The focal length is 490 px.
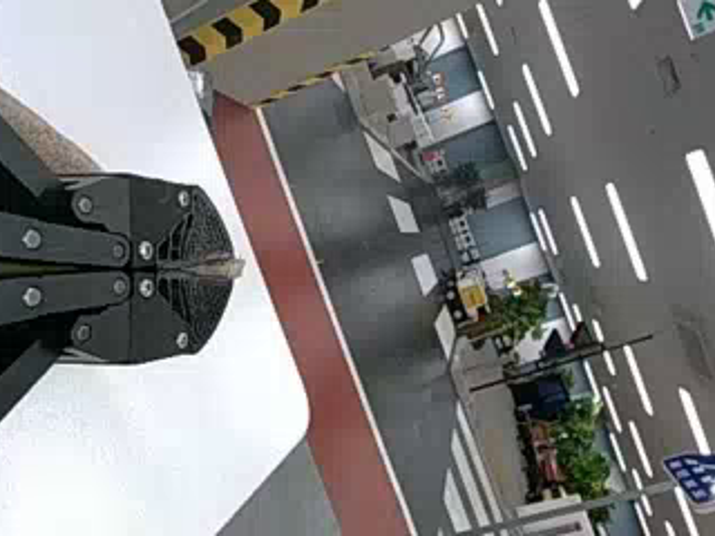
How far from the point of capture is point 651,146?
4146mm

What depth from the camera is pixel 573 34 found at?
519.0cm

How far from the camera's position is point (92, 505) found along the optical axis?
0.26 m

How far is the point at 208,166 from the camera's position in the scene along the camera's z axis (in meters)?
0.48

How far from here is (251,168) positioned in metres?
2.71

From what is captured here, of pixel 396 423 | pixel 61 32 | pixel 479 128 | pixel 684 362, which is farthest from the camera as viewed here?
pixel 479 128

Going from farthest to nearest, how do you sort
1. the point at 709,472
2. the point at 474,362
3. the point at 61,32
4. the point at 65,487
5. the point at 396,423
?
the point at 474,362
the point at 396,423
the point at 709,472
the point at 61,32
the point at 65,487

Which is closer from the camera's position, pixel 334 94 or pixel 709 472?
pixel 709 472

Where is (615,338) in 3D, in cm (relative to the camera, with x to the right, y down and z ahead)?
(477.8, 130.1, 861.4)

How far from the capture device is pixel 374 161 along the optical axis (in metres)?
6.63

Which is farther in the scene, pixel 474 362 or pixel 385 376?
pixel 474 362

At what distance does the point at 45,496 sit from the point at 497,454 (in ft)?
25.82

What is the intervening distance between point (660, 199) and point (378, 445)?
138.62 inches

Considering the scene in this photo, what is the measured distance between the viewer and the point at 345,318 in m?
3.28

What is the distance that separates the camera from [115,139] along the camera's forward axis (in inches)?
14.80

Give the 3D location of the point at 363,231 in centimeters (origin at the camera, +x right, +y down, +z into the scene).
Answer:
(6.3, -35.6, 467.0)

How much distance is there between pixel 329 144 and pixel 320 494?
3.28 metres

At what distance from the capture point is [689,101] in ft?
10.62

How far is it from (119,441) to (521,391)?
13.25 meters

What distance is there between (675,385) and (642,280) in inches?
57.47

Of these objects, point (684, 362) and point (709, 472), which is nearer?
point (709, 472)

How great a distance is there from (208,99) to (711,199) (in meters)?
3.46

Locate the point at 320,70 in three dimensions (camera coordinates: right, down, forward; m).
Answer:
(-0.201, -1.109, 2.728)
